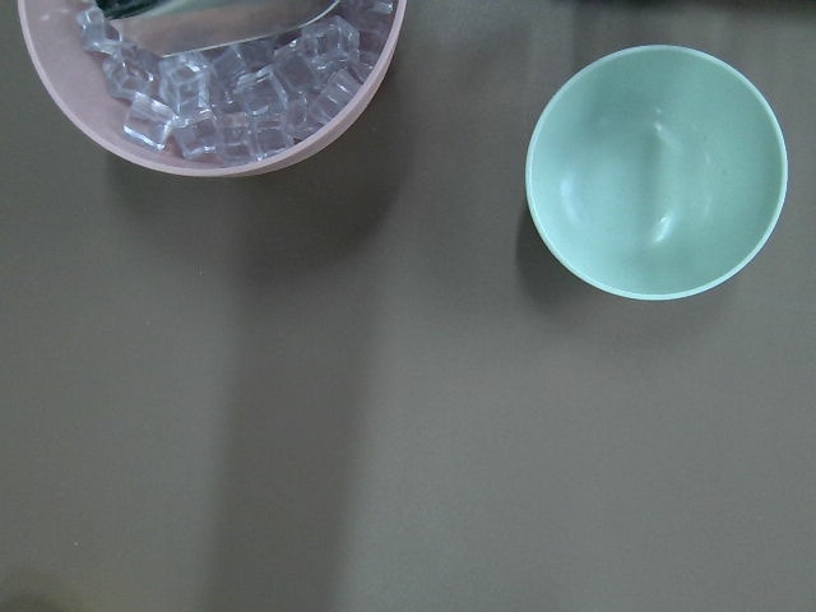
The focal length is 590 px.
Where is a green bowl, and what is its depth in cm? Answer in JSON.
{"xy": [655, 172], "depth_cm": 36.4}
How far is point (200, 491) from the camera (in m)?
0.390
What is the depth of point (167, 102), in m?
0.332
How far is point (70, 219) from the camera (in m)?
0.395
